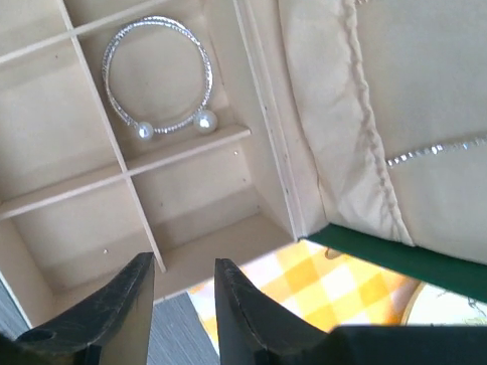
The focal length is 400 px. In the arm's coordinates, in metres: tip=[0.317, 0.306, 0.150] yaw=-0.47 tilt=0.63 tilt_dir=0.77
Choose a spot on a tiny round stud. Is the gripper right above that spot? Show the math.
Tiny round stud: at (204, 122)
Spot straight below the gripper: (143, 194)
Offset right in the image ≈ 0.040 m
Offset up in the image ≈ 0.047 m
Image right, in the arm's axes = (cos(yaw), sin(yaw)) = (cos(-0.47), sin(-0.47)) = (0.892, -0.453)
Image up, in the arm's axes = (-sin(yaw), cos(yaw)) = (0.453, 0.892)
Move = offset right · image right + offset up · image up = 0.040 · (0.892, -0.453) + 0.047 · (0.453, 0.892) = (0.057, 0.024) m
Goal = tip + move = (0.317, 0.306) + (0.057, 0.024) = (0.374, 0.330) m
Distance to move = √(0.057² + 0.024²) = 0.062 m
Lined up (within 0.02 m)? 0.062 ≥ 0.02, so no
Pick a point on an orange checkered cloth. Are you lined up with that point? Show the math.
Orange checkered cloth: at (343, 289)
Spot straight below the gripper: (143, 194)
Offset right in the image ≈ 0.167 m
Offset up in the image ≈ -0.091 m
Image right, in the arm's axes = (cos(yaw), sin(yaw)) = (cos(-0.47), sin(-0.47)) = (0.892, -0.453)
Image up, in the arm's axes = (-sin(yaw), cos(yaw)) = (0.453, 0.892)
Move = offset right · image right + offset up · image up = 0.167 · (0.892, -0.453) + (-0.091) · (0.453, 0.892) = (0.108, -0.157) m
Goal = tip + move = (0.317, 0.306) + (0.108, -0.157) = (0.425, 0.149) m
Distance to move = √(0.108² + (-0.157)²) = 0.191 m
Lined up (within 0.02 m)? 0.191 ≥ 0.02, so no
